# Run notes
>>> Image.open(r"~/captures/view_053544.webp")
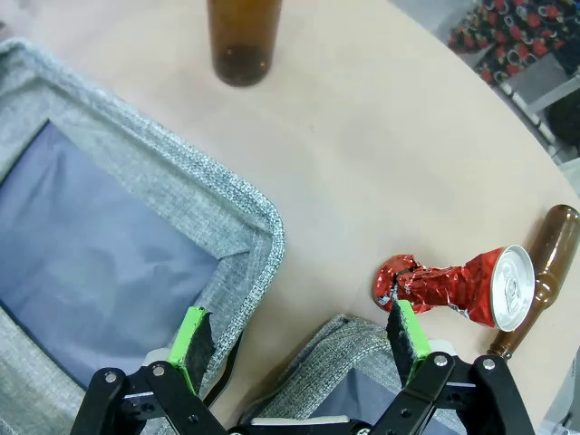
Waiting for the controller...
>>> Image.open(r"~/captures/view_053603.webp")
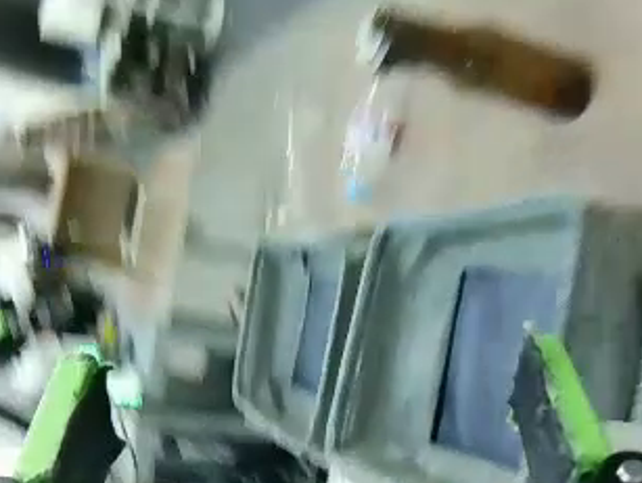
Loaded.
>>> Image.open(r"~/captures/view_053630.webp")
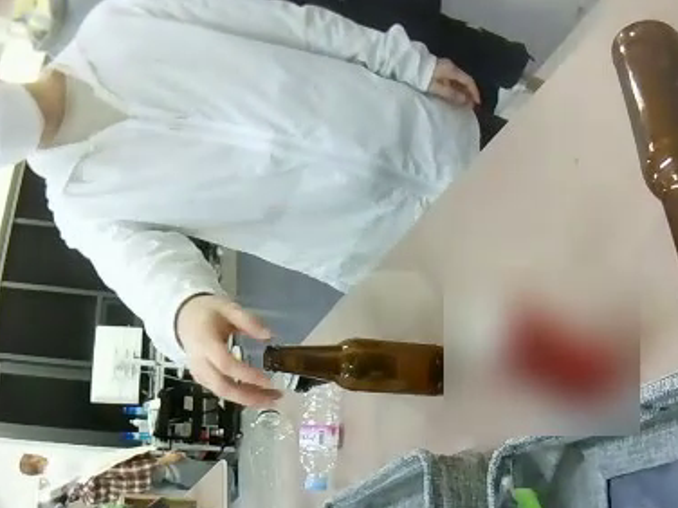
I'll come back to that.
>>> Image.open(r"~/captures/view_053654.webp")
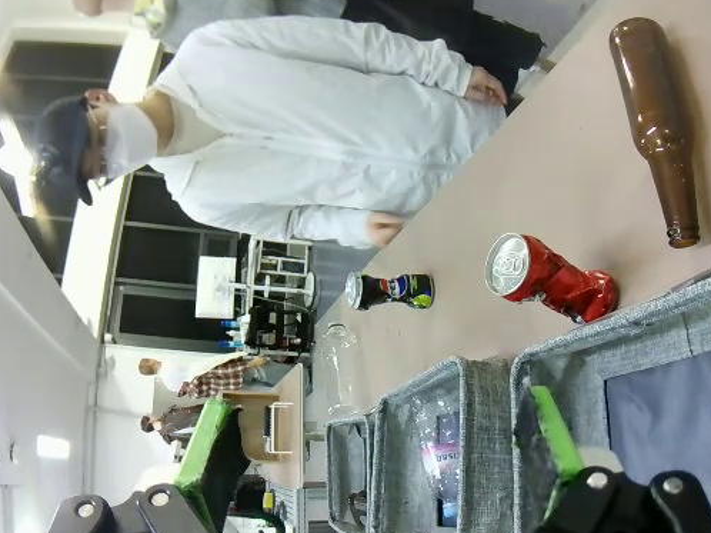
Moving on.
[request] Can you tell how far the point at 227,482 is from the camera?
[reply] About 12.2 cm.
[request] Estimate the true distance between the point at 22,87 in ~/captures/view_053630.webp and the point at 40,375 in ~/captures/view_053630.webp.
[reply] About 564.0 cm.
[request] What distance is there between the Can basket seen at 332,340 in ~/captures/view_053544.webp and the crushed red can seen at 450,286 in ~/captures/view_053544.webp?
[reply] About 8.6 cm.
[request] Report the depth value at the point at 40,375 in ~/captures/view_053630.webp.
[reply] About 575.4 cm.
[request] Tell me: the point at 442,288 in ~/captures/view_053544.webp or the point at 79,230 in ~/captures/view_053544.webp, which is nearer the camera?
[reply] The point at 442,288 in ~/captures/view_053544.webp.
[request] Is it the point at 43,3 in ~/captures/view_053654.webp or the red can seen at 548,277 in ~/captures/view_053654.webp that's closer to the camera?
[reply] The red can seen at 548,277 in ~/captures/view_053654.webp.
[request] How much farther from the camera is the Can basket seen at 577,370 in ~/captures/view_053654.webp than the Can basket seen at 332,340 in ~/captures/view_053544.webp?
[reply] 22.3 cm.
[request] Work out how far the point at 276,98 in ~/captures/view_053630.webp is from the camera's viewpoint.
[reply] About 92.7 cm.
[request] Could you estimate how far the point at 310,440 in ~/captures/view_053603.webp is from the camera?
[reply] About 75.2 cm.
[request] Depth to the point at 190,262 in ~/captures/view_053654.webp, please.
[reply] About 627.8 cm.
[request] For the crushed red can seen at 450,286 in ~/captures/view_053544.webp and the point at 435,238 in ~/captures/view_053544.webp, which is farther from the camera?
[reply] The point at 435,238 in ~/captures/view_053544.webp.
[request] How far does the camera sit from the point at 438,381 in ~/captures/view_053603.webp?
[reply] About 67.9 cm.
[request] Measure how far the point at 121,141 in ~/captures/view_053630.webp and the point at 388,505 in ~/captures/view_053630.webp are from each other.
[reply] About 62.1 cm.
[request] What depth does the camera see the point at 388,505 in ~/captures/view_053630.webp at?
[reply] About 67.6 cm.
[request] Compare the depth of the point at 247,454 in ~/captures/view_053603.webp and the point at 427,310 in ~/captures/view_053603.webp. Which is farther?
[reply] The point at 247,454 in ~/captures/view_053603.webp.
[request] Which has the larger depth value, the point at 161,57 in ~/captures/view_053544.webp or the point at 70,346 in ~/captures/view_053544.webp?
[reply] The point at 161,57 in ~/captures/view_053544.webp.
